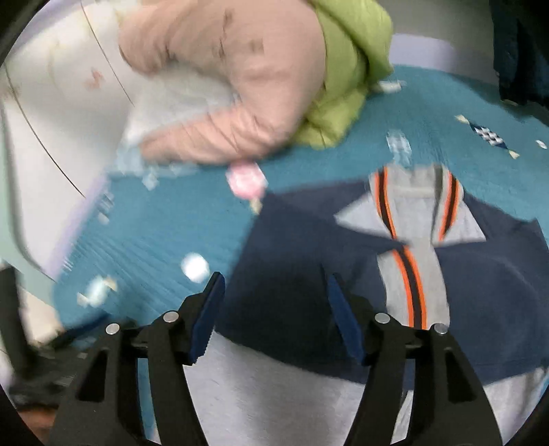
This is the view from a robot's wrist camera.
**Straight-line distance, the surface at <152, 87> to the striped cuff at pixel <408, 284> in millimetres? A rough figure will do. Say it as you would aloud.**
six hundred five millimetres

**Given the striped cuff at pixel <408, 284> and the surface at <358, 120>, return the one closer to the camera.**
the striped cuff at pixel <408, 284>

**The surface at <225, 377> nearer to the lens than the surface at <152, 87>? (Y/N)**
Y

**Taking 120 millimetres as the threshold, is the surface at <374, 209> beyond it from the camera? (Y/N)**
Y

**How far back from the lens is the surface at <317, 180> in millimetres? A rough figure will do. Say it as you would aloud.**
three hundred twenty-two millimetres

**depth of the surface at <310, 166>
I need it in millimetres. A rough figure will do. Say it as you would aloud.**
three hundred forty-seven millimetres

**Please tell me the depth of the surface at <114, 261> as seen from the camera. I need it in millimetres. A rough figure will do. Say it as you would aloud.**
three hundred ninety-one millimetres

